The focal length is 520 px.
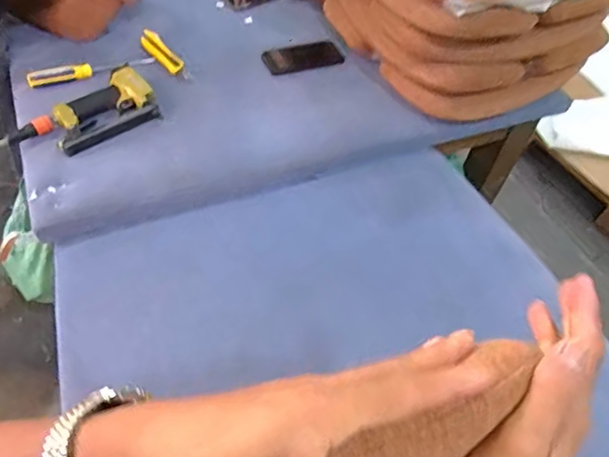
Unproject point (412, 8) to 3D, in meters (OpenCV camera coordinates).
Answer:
(0.183, -0.371, 0.887)

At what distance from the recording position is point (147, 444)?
230 mm

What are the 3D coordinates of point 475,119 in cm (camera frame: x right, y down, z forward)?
(34.1, -21.7, 105.0)

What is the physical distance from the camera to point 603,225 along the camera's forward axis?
6.303 ft

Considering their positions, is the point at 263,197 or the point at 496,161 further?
the point at 496,161

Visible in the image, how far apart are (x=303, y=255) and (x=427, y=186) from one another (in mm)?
259

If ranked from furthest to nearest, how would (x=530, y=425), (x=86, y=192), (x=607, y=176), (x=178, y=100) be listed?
(x=607, y=176), (x=178, y=100), (x=86, y=192), (x=530, y=425)

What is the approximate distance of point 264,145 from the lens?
93.7 cm

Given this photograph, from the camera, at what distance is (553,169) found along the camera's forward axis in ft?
6.520

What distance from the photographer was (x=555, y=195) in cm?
197.3

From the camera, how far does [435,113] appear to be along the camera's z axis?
1012mm

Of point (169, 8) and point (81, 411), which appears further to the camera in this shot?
point (169, 8)

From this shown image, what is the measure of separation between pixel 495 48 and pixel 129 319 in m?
0.768

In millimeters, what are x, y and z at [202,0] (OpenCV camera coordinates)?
(-233, -520, 1185)

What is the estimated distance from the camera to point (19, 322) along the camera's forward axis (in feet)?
5.280

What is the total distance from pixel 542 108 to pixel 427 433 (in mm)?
1032

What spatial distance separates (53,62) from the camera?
1.070 meters

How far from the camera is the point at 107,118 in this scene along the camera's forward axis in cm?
93.2

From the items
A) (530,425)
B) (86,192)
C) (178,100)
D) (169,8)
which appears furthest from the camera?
(169,8)

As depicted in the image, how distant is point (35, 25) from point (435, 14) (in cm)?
83.8

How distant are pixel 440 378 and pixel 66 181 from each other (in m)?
0.779

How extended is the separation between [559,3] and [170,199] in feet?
2.435

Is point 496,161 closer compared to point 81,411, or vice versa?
point 81,411
